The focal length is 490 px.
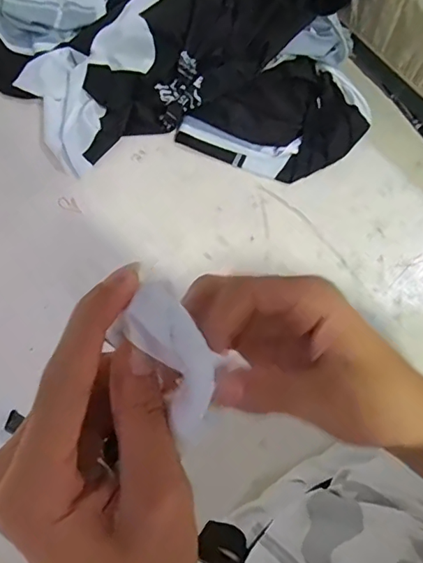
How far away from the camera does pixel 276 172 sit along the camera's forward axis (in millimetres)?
648

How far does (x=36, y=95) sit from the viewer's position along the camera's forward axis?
68.3cm

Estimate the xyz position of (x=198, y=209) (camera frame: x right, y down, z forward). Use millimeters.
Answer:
(-17, -93, 624)

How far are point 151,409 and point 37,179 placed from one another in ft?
1.774

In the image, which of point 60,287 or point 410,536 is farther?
point 60,287

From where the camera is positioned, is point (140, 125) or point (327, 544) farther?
point (140, 125)

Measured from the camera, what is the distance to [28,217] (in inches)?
24.36

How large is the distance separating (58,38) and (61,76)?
97 millimetres

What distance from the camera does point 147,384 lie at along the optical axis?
0.175 metres

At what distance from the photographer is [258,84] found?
679 mm

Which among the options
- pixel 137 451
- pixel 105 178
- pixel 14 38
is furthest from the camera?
pixel 14 38

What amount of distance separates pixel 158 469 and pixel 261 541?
0.249 m

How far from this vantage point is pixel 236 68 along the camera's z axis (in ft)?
2.193

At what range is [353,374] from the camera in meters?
0.221

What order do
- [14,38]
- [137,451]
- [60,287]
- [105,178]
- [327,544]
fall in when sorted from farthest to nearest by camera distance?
[14,38], [105,178], [60,287], [327,544], [137,451]

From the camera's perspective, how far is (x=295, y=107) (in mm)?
680

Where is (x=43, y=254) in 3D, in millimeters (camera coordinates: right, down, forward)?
(-210, -33, 599)

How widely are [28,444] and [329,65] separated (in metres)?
0.672

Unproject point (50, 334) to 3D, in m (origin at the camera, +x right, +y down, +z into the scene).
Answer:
(-0.184, 0.060, 0.554)

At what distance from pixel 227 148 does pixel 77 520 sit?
57.0 centimetres

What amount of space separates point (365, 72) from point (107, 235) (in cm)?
46.6

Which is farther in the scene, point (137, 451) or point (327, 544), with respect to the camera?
point (327, 544)

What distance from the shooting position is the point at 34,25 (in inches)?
28.91
